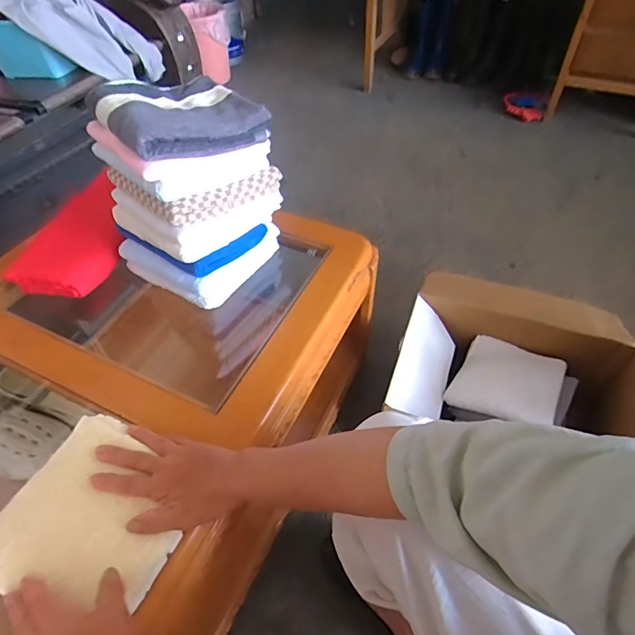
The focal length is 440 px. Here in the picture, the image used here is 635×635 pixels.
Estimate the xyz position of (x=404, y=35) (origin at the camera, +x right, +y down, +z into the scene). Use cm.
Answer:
(43.0, -140.0, 216.8)

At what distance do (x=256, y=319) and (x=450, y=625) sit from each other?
547mm

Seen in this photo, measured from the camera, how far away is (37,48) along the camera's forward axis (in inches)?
50.73

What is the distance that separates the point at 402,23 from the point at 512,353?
197.1 centimetres

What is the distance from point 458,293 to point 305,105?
1618 mm

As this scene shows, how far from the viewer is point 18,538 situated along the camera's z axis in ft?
1.410

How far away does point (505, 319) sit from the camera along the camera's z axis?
0.861 meters

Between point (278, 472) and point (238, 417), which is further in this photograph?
point (238, 417)

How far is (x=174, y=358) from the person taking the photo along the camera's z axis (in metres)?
0.944

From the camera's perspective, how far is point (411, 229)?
136.5 centimetres

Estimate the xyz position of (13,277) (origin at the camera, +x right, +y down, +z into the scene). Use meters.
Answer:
(-0.464, -0.061, 0.667)

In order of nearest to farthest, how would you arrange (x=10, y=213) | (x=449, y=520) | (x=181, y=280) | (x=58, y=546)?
1. (x=449, y=520)
2. (x=58, y=546)
3. (x=181, y=280)
4. (x=10, y=213)

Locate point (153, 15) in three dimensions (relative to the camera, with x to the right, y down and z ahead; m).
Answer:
(-0.553, -1.021, 1.477)

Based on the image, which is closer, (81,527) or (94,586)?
(94,586)

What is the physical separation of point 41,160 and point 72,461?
1164mm

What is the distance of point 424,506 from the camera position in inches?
11.61

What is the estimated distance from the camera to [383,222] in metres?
1.366

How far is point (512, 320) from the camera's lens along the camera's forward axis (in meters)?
0.853

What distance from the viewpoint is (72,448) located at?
483 millimetres

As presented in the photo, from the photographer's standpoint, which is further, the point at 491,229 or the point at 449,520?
the point at 491,229

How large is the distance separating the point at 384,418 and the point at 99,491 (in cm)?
30.8

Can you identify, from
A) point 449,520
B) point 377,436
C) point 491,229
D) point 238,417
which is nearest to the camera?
point 449,520

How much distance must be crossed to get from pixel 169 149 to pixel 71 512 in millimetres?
407
